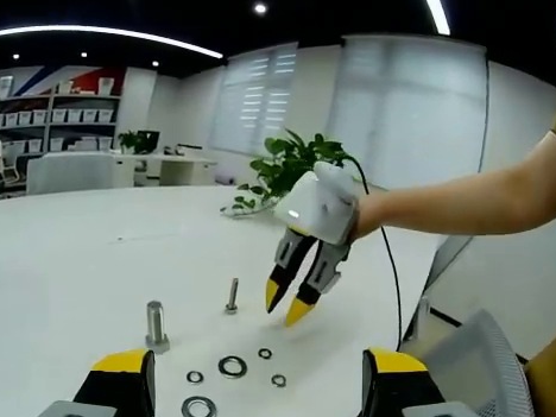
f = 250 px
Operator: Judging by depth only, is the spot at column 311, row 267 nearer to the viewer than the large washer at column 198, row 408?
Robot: no
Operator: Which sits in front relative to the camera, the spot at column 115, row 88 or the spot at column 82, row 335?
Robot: spot at column 82, row 335
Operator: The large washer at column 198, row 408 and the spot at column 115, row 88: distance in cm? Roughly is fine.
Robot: 573
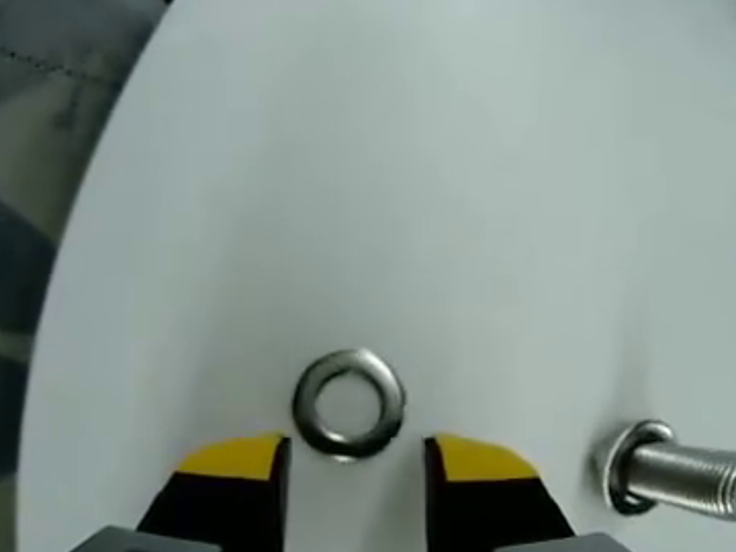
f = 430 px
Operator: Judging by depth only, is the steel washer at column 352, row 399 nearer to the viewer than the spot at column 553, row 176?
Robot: yes
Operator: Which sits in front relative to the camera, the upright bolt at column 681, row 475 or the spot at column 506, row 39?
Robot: upright bolt at column 681, row 475
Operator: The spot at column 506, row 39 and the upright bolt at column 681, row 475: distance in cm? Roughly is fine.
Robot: 19
